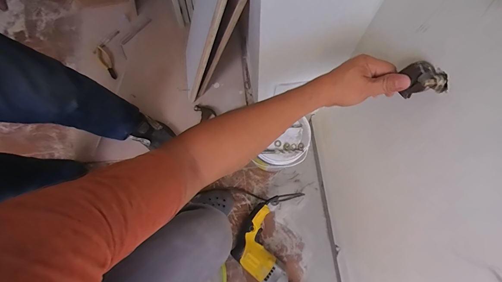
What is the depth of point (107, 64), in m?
1.024
